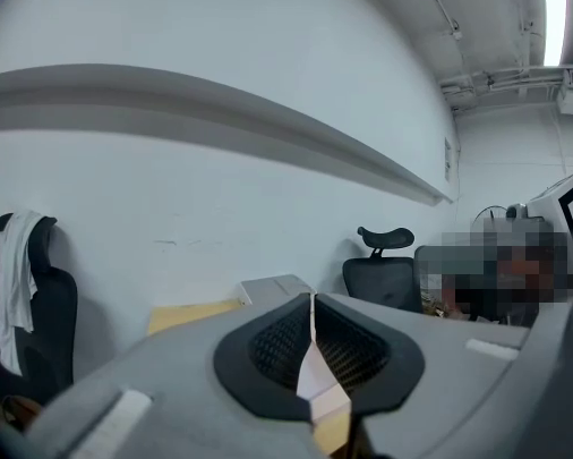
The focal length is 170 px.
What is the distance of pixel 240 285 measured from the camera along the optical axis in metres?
0.692

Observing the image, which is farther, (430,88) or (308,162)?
(430,88)

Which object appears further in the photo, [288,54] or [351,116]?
[351,116]

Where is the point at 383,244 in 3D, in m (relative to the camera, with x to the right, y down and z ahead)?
(0.525, 0.089, 0.841)

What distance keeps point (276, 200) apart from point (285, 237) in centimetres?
17.6

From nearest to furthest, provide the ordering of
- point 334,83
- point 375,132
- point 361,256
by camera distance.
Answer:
point 334,83 < point 375,132 < point 361,256

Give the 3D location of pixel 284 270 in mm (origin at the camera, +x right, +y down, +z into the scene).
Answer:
(-10, 194, 809)

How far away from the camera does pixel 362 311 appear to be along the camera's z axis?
0.081m

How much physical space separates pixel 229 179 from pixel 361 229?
26.96 inches

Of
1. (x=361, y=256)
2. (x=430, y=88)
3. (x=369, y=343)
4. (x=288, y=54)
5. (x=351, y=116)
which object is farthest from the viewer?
(x=430, y=88)

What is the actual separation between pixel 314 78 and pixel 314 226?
26.25 inches

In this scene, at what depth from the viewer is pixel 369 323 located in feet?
0.230

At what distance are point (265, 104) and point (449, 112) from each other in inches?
134.61

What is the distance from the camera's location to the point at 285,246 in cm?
79.1

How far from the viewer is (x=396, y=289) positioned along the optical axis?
2.723 feet

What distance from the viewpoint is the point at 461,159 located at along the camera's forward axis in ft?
6.573

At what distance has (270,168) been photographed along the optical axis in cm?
68.4

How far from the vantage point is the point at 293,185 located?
753 millimetres

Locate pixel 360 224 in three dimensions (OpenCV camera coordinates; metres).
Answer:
(0.478, -0.024, 1.036)

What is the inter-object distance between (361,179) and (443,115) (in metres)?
2.260

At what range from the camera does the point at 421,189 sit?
1.543 m

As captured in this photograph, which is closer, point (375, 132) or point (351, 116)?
point (351, 116)

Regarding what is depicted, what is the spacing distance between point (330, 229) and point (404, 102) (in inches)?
45.88
